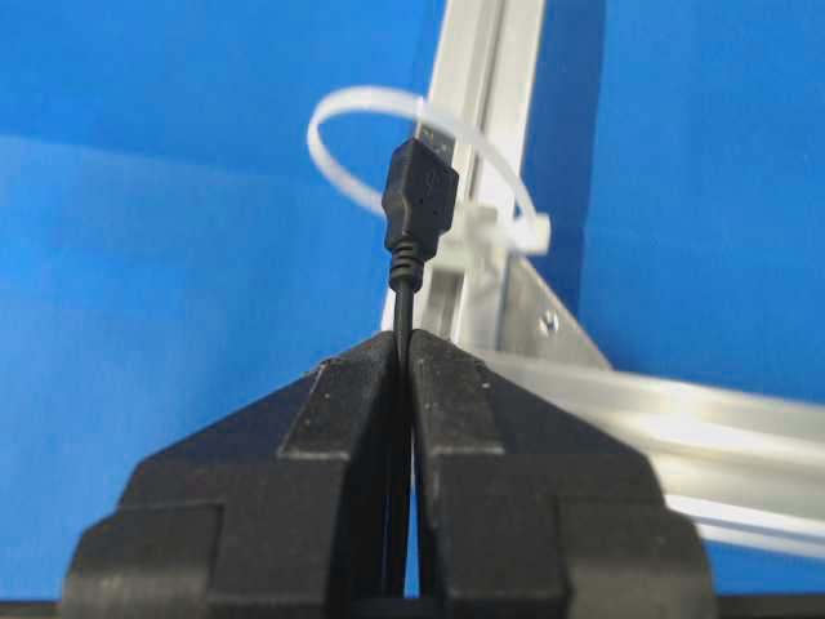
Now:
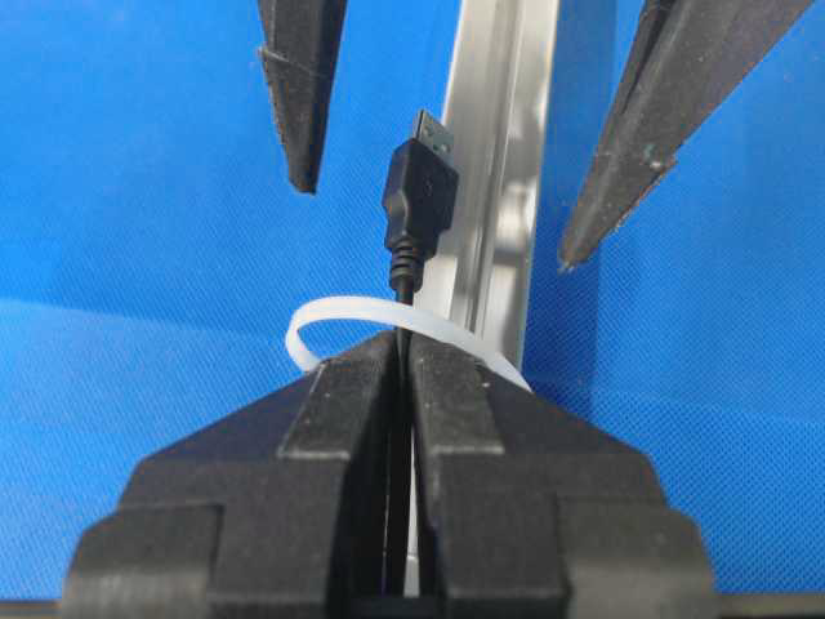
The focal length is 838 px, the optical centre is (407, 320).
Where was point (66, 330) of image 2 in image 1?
[108, 173]
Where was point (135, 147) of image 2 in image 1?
[170, 19]
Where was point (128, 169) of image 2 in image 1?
[163, 37]
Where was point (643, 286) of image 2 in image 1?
[636, 143]
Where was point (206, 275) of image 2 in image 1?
[235, 128]
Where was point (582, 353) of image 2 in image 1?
[577, 199]
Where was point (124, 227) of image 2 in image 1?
[160, 87]
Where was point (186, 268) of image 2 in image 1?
[216, 122]
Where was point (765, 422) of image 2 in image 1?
[742, 259]
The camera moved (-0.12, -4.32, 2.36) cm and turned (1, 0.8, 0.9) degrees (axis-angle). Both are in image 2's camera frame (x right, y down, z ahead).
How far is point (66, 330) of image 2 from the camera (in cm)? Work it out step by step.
Same point in image 1: (108, 173)
Lens distortion: small
Corrected for the turn = (108, 173) rotated by (-1, -0.8, -0.9) degrees = (93, 192)
Parallax in y = 192 - 330 = -138 px
Pixels from centre = 192 - 320 = -128 px
Depth = (focal length * move down - pixels from centre * move ahead) / parallax = (838 * (-4.32) - (-128) * 2.36) / (-138) = (-3620.16 - (-302.08)) / (-138) = -3318.08 / (-138) = 24.0 cm
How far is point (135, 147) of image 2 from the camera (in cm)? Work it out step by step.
Same point in image 1: (170, 19)
Lens distortion: small
Corrected for the turn = (170, 19) rotated by (-1, -0.8, -0.9) degrees = (154, 38)
Parallax in y = 38 - 147 = -109 px
Pixels from centre = 38 - 320 = -282 px
Depth = (focal length * move down - pixels from centre * move ahead) / parallax = (838 * (-4.32) - (-282) * 2.36) / (-109) = (-3620.16 - (-665.52)) / (-109) = -2954.64 / (-109) = 27.1 cm
